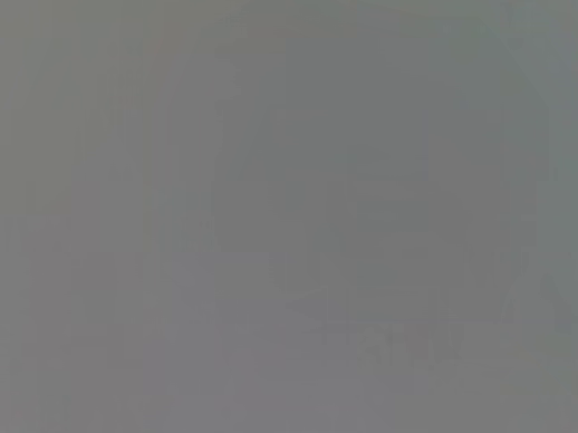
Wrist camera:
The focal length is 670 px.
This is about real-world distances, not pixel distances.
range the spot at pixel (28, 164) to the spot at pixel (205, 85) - 9.4 cm
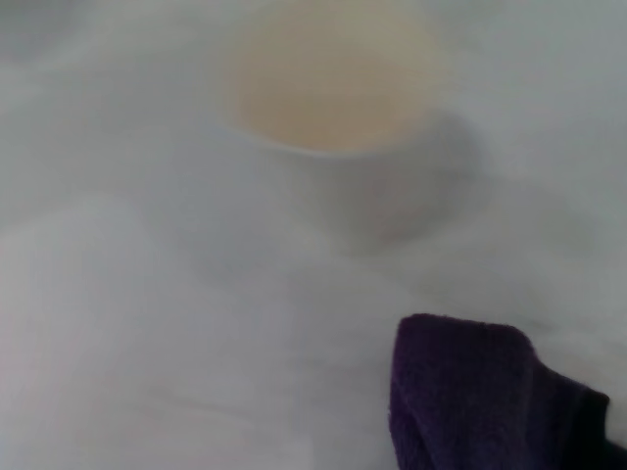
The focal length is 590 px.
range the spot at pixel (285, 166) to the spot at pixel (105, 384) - 12.2 cm
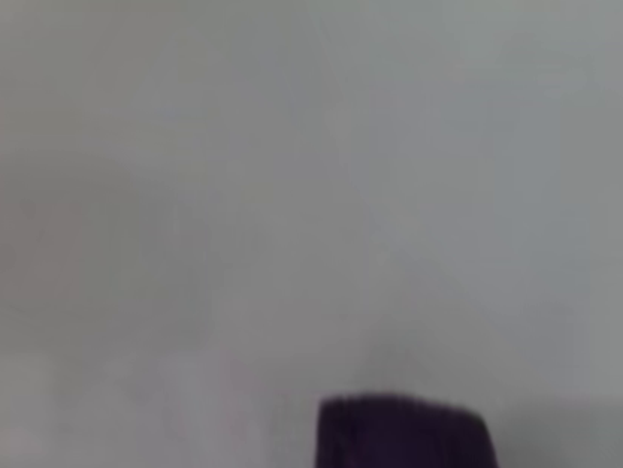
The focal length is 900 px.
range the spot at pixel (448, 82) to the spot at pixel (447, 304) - 7.5 cm
